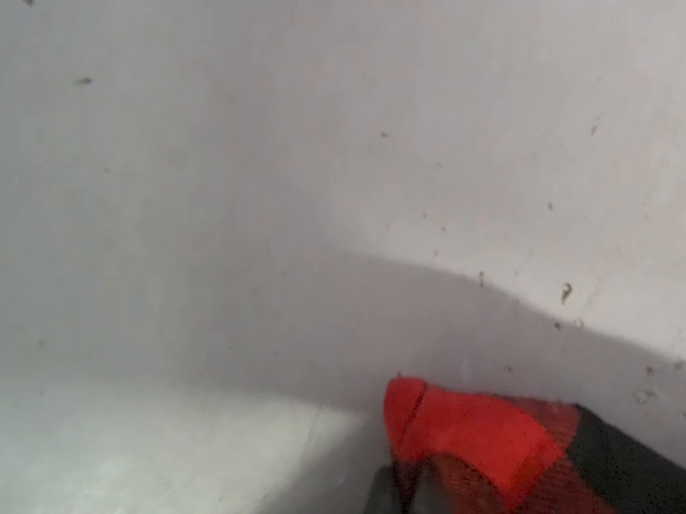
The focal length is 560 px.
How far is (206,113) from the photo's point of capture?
0.097 meters

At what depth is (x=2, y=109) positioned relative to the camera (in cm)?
9.4

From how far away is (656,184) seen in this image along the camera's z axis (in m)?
0.107

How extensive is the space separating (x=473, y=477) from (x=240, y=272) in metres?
0.056

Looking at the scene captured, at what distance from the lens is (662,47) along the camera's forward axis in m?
0.100

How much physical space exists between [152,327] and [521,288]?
0.227 feet

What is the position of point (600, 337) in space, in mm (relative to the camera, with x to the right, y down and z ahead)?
(55, 16, 115)

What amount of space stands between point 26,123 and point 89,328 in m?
0.034

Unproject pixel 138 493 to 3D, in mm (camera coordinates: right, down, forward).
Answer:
(-36, 39, 114)

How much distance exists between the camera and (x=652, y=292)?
0.371ft

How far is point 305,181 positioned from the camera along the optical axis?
0.333 ft

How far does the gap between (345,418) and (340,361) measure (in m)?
0.011

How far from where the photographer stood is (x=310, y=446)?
0.115 meters

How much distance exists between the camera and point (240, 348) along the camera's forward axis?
0.108 meters

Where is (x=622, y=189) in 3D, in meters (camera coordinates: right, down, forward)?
(0.057, -0.013, 0.107)

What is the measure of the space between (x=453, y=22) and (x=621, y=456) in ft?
0.297

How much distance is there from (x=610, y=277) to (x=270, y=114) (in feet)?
0.245

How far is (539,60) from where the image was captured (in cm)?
9.9
